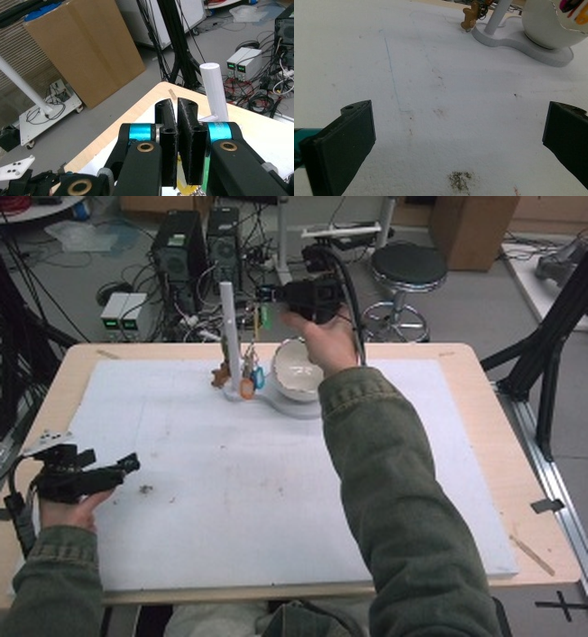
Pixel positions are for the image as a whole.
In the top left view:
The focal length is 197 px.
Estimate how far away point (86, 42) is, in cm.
163.4
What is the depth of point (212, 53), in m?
1.89
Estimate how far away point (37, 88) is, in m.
2.13
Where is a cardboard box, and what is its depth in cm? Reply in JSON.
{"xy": [85, 50], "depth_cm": 165.2}
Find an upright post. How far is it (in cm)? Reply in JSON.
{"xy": [213, 90], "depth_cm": 20.3}
